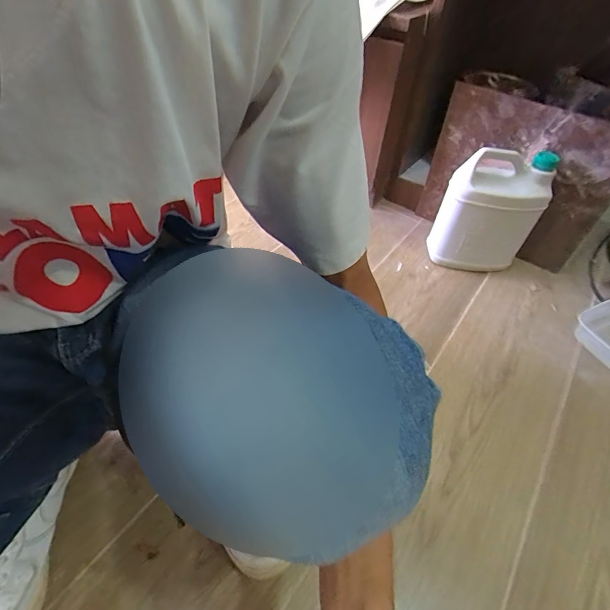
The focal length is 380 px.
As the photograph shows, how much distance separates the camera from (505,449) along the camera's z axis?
0.644m

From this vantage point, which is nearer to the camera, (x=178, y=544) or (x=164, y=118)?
(x=164, y=118)

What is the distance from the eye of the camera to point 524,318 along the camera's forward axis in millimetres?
777

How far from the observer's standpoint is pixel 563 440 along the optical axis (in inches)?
24.57

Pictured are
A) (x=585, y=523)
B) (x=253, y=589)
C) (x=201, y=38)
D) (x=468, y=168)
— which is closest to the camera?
(x=201, y=38)

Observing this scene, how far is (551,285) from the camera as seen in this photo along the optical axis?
2.781 ft

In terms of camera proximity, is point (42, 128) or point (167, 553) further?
point (167, 553)

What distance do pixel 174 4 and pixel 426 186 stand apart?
86.9 cm

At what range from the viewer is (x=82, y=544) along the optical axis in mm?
451

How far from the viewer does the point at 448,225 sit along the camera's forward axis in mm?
797

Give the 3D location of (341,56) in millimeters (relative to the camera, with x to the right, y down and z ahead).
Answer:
(19, -130, 197)

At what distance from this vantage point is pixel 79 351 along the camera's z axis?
319 mm

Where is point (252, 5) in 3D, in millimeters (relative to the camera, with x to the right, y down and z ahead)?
(-23, -129, 162)

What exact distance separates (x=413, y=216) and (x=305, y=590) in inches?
32.09

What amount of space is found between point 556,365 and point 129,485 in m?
0.747

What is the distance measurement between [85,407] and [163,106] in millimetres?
279

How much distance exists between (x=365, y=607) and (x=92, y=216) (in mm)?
283

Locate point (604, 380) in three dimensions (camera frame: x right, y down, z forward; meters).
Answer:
(0.570, 0.145, 0.719)

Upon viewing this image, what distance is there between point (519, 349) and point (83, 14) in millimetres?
798

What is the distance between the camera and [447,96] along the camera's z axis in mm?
820

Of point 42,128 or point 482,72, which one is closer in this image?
point 42,128

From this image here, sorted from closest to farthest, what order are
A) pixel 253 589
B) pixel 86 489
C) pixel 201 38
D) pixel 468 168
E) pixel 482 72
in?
1. pixel 201 38
2. pixel 253 589
3. pixel 86 489
4. pixel 468 168
5. pixel 482 72

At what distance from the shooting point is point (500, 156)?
75.6 cm
